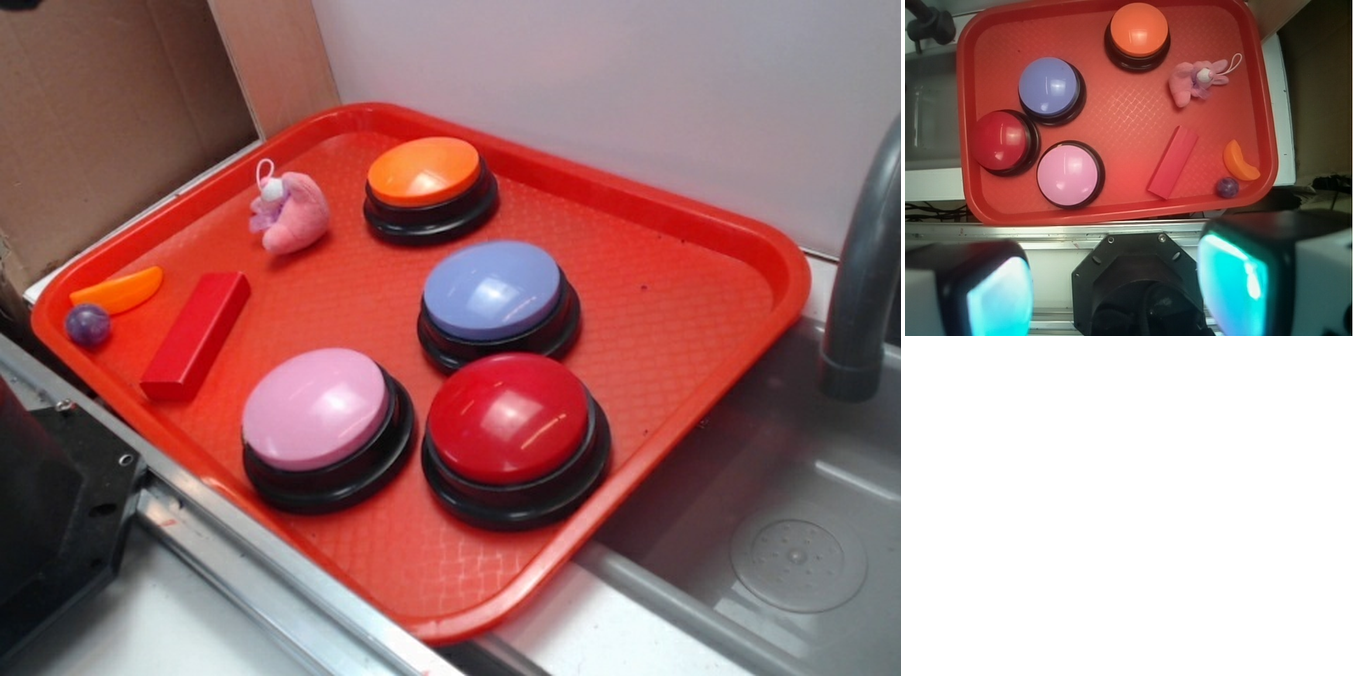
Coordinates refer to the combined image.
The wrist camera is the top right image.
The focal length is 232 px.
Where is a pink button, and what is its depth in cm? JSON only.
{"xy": [1069, 176], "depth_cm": 26.7}
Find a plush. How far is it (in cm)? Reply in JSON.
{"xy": [1195, 80], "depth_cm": 27.9}
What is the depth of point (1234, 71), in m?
0.304
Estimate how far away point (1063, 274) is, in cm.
28.6
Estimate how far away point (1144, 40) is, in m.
0.270
